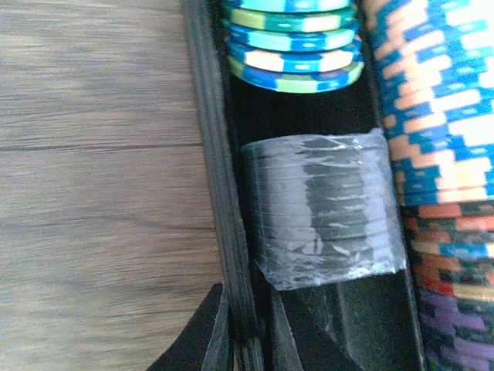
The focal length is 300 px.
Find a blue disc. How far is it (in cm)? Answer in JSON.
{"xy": [276, 42], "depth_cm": 8.1}
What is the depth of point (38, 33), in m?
0.095
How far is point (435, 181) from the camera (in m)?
0.082
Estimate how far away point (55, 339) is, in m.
0.091
